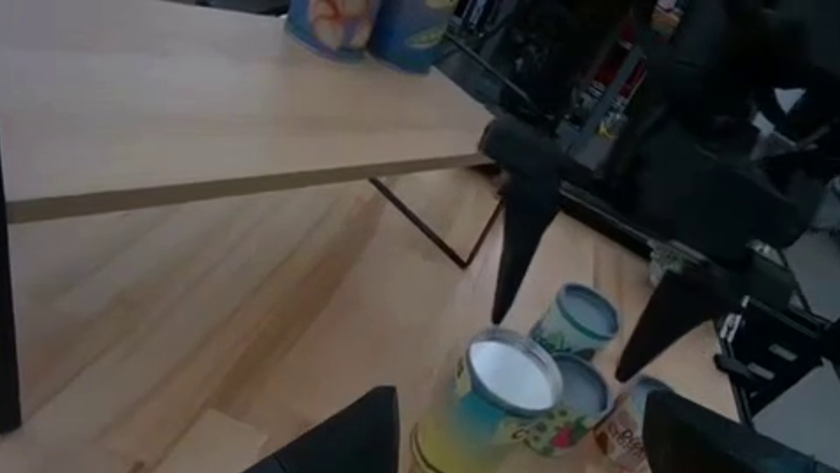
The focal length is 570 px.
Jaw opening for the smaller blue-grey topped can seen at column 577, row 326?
5.5 centimeters.

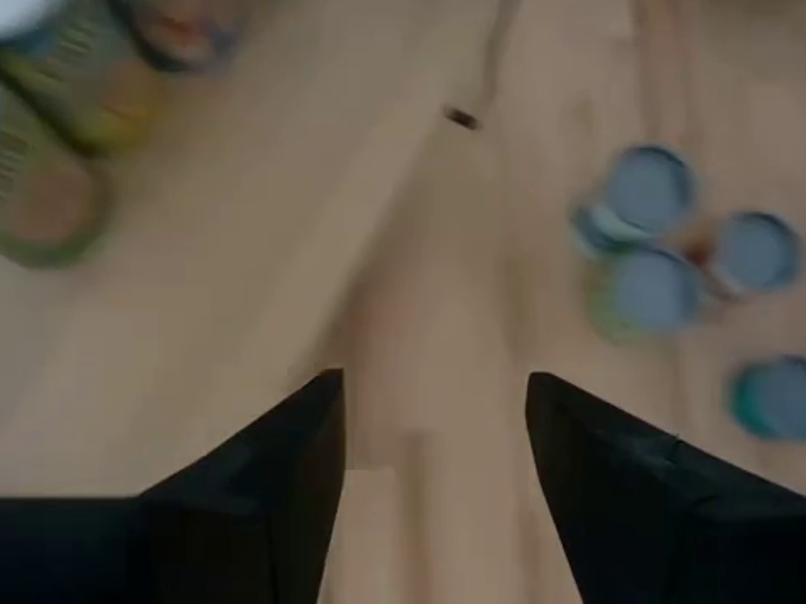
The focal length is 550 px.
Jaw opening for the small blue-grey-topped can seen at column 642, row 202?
5.9 centimeters.

